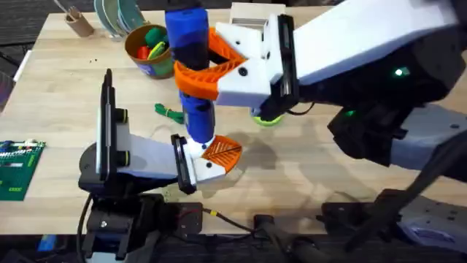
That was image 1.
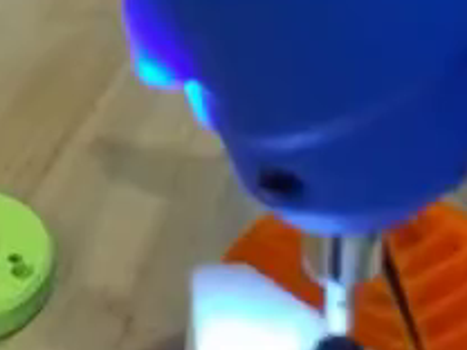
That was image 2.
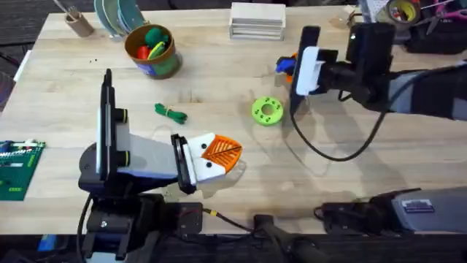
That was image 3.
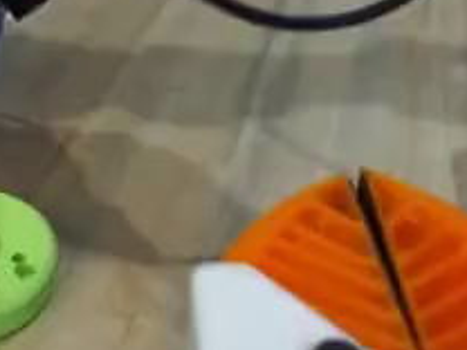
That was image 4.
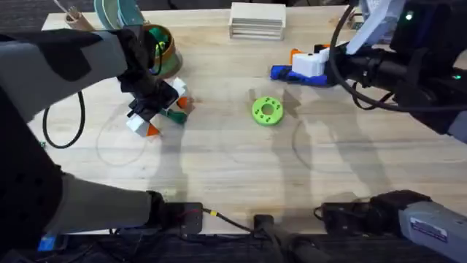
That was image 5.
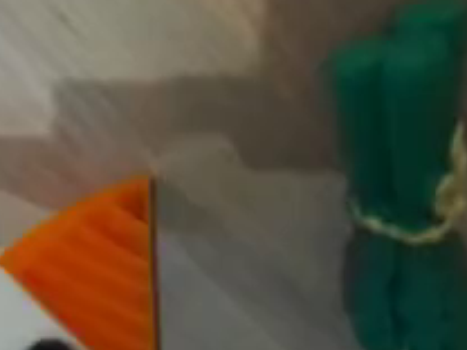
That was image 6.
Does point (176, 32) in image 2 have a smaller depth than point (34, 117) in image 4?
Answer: yes
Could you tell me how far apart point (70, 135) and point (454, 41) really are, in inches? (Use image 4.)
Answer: approximately 12.3 inches
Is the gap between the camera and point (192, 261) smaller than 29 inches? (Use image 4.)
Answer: yes
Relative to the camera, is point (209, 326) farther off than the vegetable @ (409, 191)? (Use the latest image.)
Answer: yes
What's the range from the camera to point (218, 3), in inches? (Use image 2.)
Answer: approximately 3.3 inches
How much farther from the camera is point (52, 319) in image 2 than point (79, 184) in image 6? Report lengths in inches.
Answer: 6.6 inches
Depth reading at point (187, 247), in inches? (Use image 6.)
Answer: approximately 8.2 inches
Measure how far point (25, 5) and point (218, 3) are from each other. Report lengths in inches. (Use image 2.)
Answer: approximately 21.2 inches
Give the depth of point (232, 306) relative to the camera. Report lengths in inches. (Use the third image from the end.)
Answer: approximately 5.0 inches
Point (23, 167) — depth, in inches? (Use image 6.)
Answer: approximately 7.5 inches
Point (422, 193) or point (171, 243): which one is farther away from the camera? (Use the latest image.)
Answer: point (171, 243)
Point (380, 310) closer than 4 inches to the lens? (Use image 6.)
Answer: no
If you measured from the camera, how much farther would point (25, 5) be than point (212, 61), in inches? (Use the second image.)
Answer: approximately 19.7 inches
